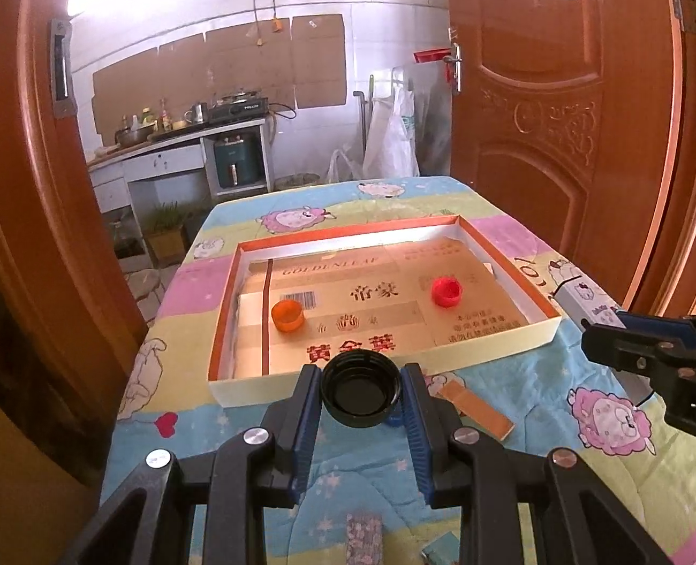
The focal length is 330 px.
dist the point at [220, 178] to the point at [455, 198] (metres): 1.506
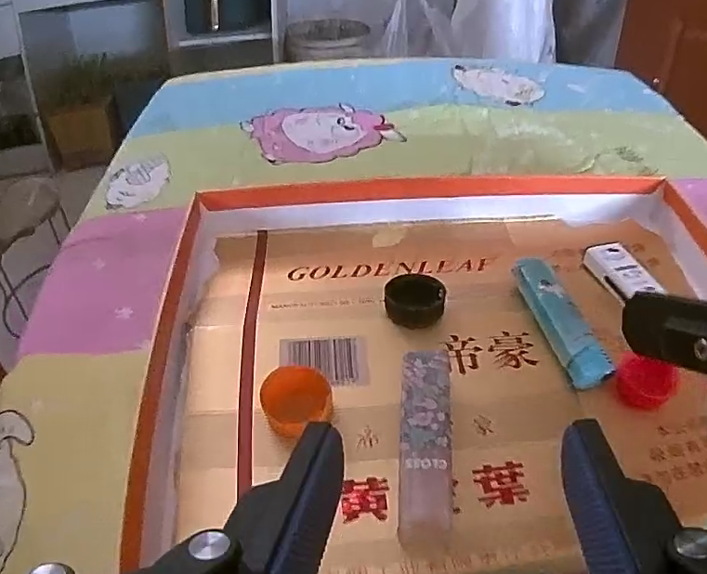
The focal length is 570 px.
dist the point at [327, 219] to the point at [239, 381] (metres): 0.125
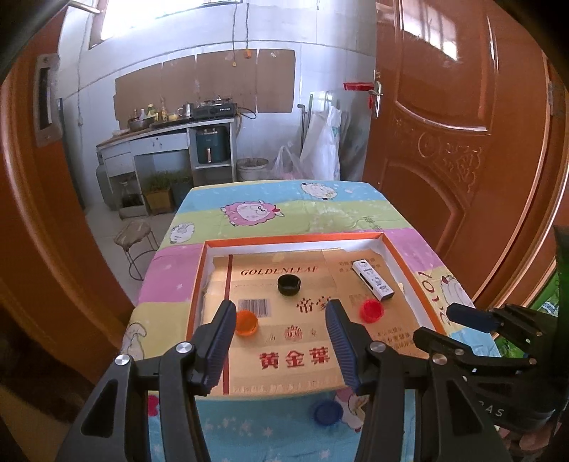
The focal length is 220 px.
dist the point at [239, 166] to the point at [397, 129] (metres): 1.376
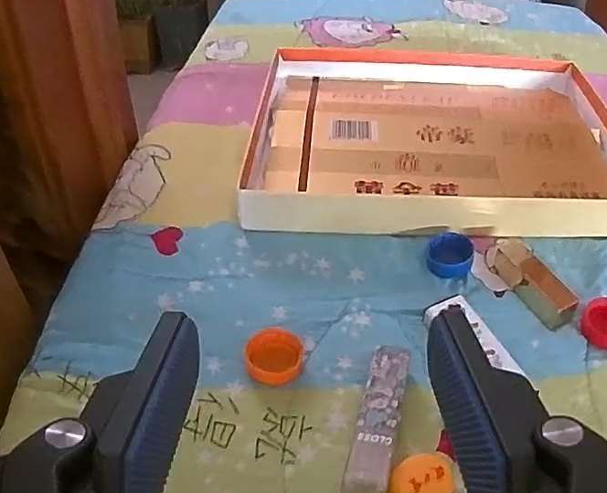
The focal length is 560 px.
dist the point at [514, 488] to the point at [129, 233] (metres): 0.336
